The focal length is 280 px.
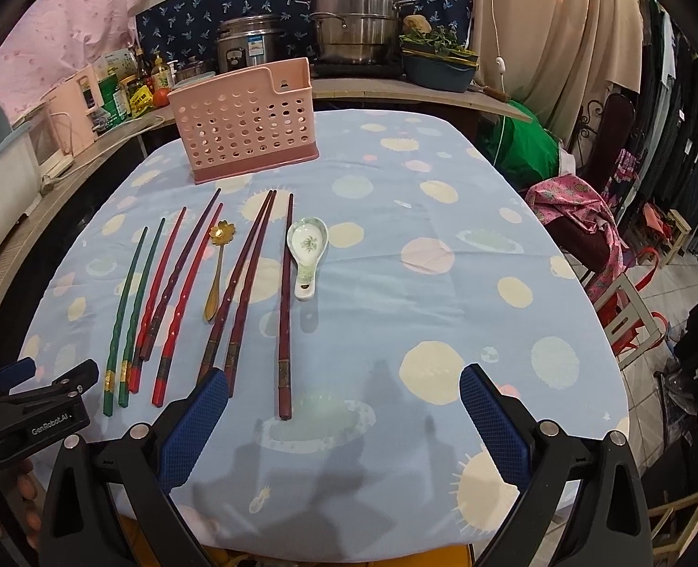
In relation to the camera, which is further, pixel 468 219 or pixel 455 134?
pixel 455 134

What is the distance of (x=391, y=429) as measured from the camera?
15.7 centimetres

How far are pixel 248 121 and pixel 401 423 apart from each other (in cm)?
36.6

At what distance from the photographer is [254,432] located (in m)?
0.155

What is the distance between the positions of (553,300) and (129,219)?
0.527m

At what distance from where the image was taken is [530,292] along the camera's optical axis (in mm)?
221

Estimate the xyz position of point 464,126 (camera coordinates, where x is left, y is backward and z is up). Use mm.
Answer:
(-361, -743, 493)

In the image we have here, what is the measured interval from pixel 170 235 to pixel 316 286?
0.652 feet

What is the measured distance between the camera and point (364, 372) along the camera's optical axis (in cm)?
18.2

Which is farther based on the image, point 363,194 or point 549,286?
point 363,194

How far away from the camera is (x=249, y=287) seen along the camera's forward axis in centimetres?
22.8

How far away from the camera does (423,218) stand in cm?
28.2

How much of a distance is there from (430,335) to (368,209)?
0.152 metres

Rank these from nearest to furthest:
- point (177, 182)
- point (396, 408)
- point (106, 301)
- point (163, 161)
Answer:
point (396, 408) < point (106, 301) < point (177, 182) < point (163, 161)

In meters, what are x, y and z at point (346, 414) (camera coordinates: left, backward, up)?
(0.002, -0.164, -0.081)

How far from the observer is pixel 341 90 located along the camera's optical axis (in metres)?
0.584

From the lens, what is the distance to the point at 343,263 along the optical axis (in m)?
0.244

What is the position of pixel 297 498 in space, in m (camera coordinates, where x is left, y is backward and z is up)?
(0.030, -0.129, -0.125)

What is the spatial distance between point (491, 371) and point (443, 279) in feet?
0.286

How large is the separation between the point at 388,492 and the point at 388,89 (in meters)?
0.791

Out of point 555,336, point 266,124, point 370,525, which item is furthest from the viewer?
point 266,124

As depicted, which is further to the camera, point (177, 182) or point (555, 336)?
point (177, 182)

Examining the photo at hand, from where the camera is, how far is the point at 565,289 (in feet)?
0.730
